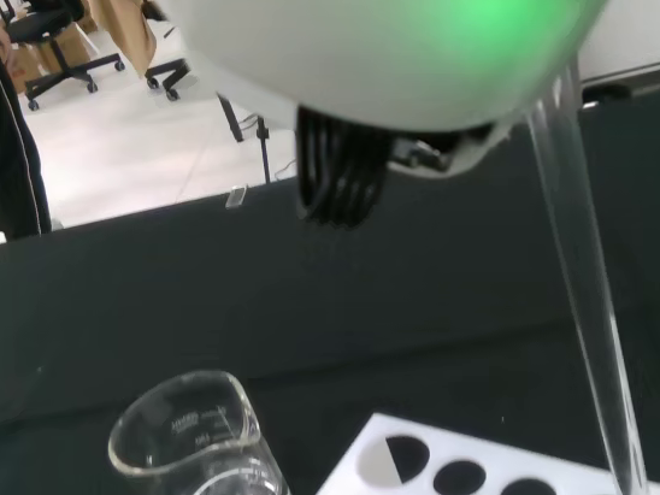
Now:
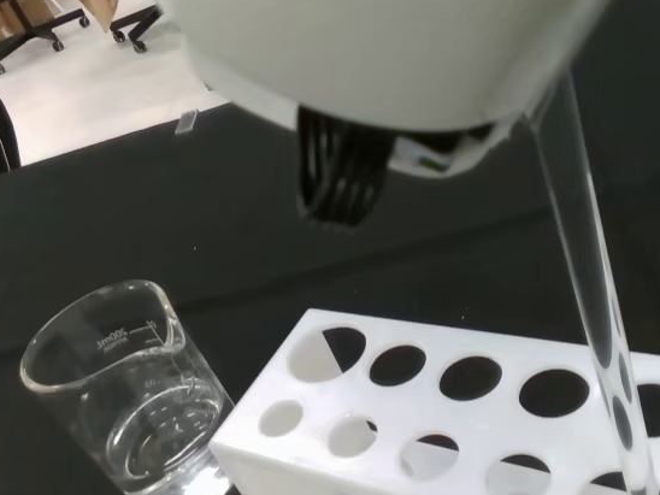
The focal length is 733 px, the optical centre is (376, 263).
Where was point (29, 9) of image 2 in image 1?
[67, 50]
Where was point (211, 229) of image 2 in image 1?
[261, 307]
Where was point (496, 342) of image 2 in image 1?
[550, 465]
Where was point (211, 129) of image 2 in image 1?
[260, 205]
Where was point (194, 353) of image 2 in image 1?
[262, 444]
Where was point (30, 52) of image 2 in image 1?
[65, 91]
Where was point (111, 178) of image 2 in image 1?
[164, 246]
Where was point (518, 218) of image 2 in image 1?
[555, 325]
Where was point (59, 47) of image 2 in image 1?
[93, 89]
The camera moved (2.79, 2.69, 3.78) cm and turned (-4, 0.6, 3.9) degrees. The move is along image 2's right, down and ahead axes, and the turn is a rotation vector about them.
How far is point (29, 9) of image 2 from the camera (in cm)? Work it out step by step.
Same point in image 1: (67, 50)
Lens distortion: small
Corrected for the turn = (67, 50) rotated by (4, -0.6, -3.9) degrees = (35, 15)
Disparity in x = 35 - 29 = 6 px, too small to triangulate
Depth by eye: about 489.6 cm
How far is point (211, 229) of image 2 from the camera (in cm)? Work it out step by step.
Same point in image 1: (261, 307)
Lens distortion: small
Corrected for the turn = (261, 307) rotated by (4, -0.6, -3.9) degrees = (255, 264)
Disparity in x = 255 - 211 = 44 px
Pixels from centre = 255 - 376 = -121 px
Depth = (focal length * move right - pixels from centre * move ahead) / disparity = (733 * 2.79 - (-121) * 3.78) / 44 = (2045.07 - (-457.38)) / 44 = 2502.45 / 44 = 56.9 cm
